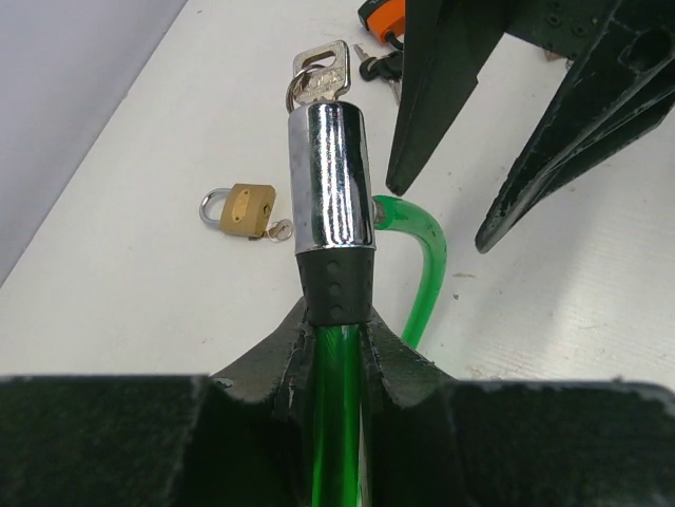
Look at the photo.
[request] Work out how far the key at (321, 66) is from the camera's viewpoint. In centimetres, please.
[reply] About 12.2 cm.
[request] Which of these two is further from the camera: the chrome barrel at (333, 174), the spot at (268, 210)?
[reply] The spot at (268, 210).
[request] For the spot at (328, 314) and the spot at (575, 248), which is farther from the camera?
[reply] The farther one is the spot at (575, 248).
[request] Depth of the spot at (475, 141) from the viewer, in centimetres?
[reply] It's roughly 33.1 cm from the lens.
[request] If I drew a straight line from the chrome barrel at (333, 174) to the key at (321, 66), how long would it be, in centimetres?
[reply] ~4.0 cm
